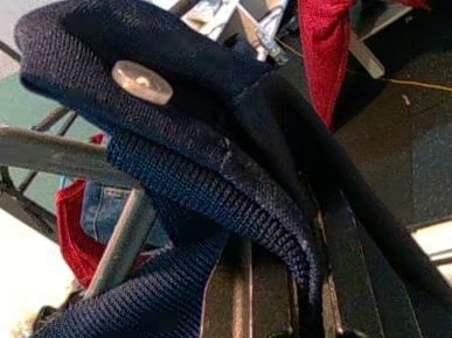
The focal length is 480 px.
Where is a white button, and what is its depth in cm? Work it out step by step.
Location: (141, 82)
Opposite edges: (114, 69), (171, 97)
Apparent span = sqrt((171 - 114)^2 + (97 - 69)^2) = 64 px
Actual span: about 1.1 cm
Distance = focal length * actual span / apparent span = 480 * 1.1 / 64 = 8.2 cm
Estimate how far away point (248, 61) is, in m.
0.10
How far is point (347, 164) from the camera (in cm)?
10.2
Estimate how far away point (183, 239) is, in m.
0.09
